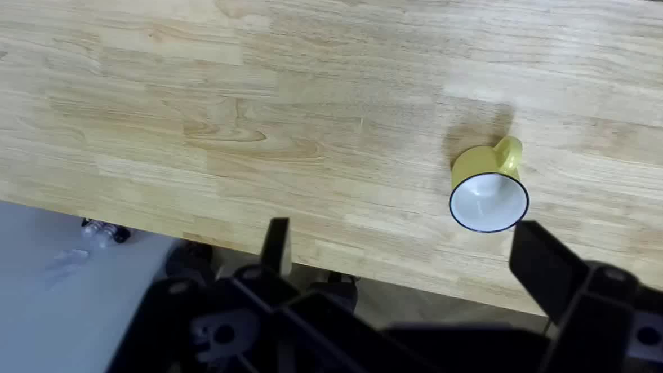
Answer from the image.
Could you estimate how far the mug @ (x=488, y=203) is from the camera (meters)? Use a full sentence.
From the viewpoint of this photo, the mug @ (x=488, y=203) is 0.576 meters away.
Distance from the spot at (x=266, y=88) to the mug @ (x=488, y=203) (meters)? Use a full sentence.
The distance of the mug @ (x=488, y=203) from the spot at (x=266, y=88) is about 0.357 meters.
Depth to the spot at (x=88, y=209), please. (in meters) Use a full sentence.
From where the picture was taken, the spot at (x=88, y=209) is about 0.850 meters away.
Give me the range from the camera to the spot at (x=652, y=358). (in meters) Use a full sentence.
In camera coordinates, the spot at (x=652, y=358) has a depth of 0.117 meters.
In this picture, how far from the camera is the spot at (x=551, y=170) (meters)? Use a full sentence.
The spot at (x=551, y=170) sits 0.586 meters from the camera.
